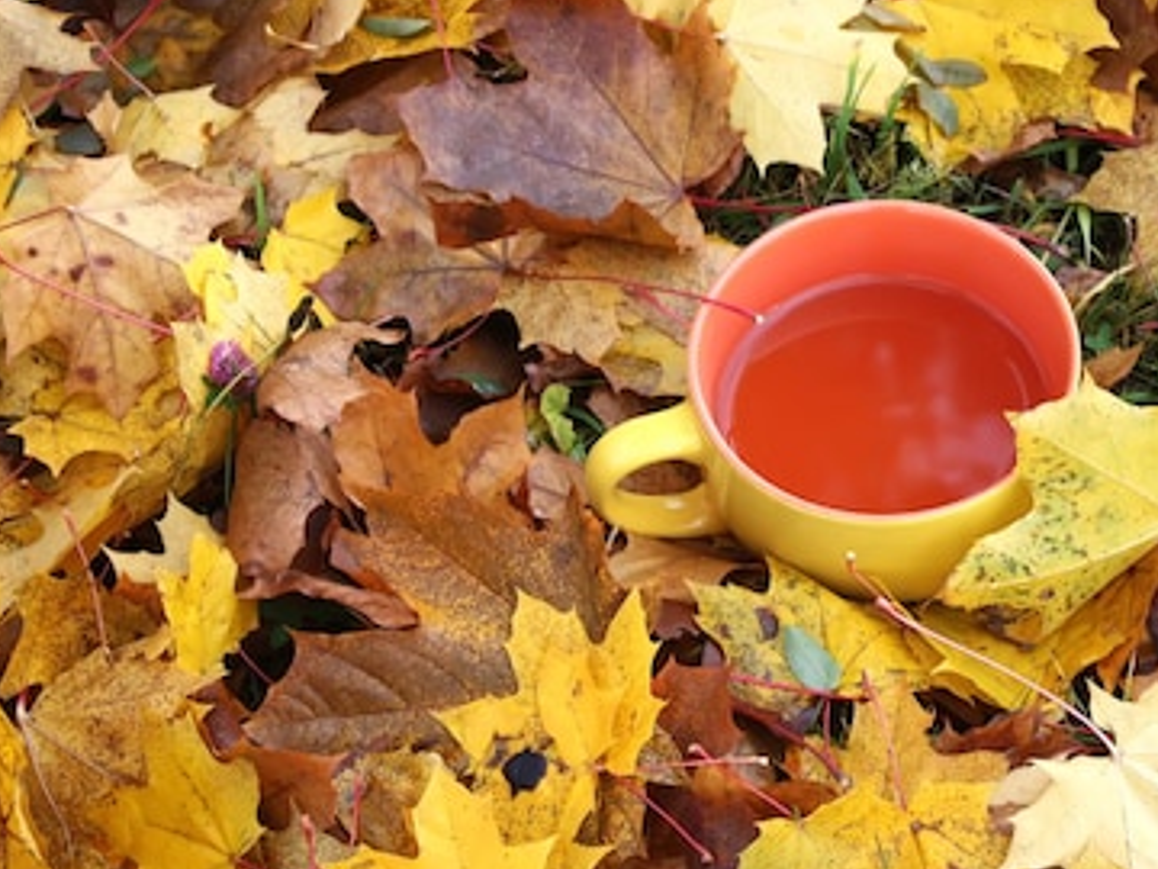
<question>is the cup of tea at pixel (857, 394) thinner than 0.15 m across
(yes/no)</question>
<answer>yes</answer>
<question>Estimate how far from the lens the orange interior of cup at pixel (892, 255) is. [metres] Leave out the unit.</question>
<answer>0.732</answer>
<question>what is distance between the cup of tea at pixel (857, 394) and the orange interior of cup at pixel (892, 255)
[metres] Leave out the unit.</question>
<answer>0.036</answer>
